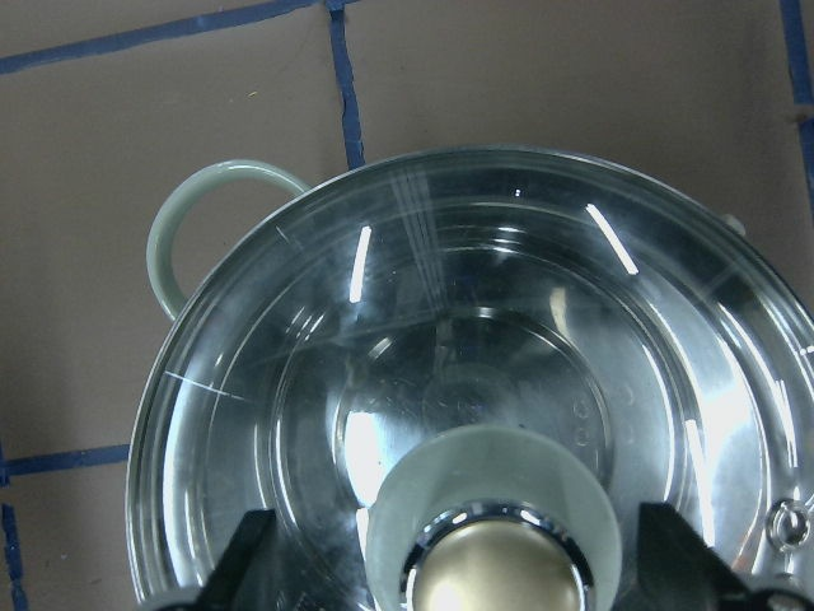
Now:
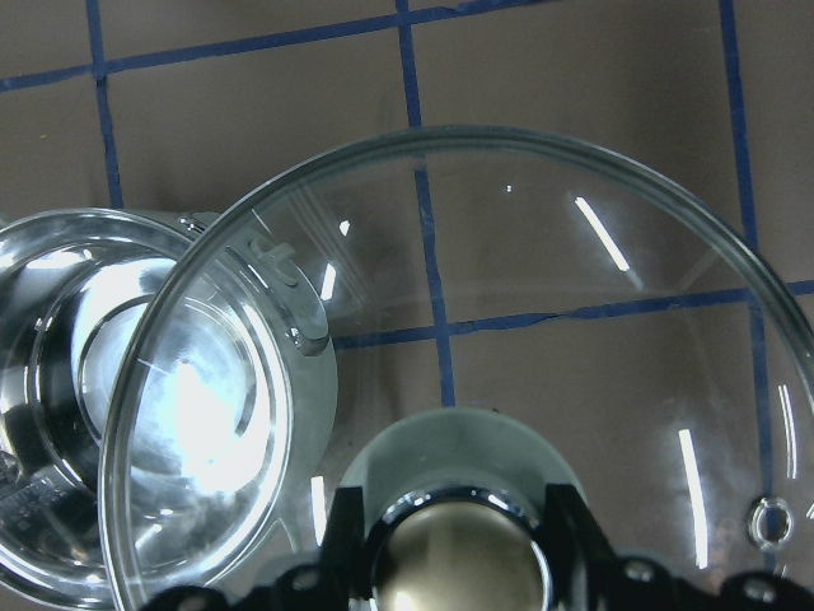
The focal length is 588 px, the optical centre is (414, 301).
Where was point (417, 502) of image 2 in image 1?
moved
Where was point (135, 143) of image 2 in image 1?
[386, 98]
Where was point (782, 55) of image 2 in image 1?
out of view
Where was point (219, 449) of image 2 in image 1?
hidden
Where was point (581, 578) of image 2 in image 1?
on the gripper
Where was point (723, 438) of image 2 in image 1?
out of view
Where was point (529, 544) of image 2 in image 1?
moved
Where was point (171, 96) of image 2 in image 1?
[438, 31]
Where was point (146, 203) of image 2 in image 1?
hidden
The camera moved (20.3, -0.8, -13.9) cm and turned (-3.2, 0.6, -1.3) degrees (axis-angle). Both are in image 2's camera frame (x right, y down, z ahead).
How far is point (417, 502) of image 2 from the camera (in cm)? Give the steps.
In image 1: it moved, so can't triangulate
Depth ≈ 14.4 cm
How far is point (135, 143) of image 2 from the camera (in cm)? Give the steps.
In image 1: (386, 98)
Lens distortion: small
With the camera's turn undone = (386, 98) rotated by (3.2, -0.6, 1.3) degrees = (384, 60)
Parallax in x = 384 − 135 = 249 px
Pixels from centre = 384 − 414 = -30 px
Depth = (focal length × move right − pixels from centre × move ahead) ÷ parallax = (588 × 20.3 − (-30) × (-13.9)) ÷ 249 = (11936.4 − 417) ÷ 249 = 11519.4 ÷ 249 = 46.3 cm
